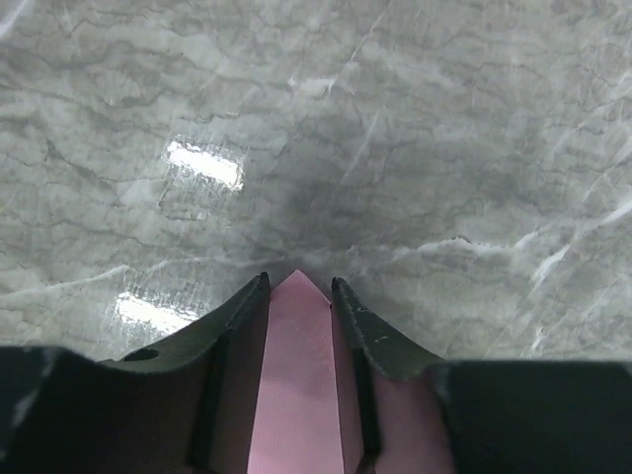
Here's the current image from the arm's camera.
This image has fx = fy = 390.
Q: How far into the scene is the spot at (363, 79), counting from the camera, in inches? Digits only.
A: 6
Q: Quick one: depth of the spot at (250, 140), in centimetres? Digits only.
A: 15
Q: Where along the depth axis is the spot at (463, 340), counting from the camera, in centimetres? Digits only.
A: 17
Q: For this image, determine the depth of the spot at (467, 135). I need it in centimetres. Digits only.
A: 15
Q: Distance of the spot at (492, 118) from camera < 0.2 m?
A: yes
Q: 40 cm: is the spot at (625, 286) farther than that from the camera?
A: no
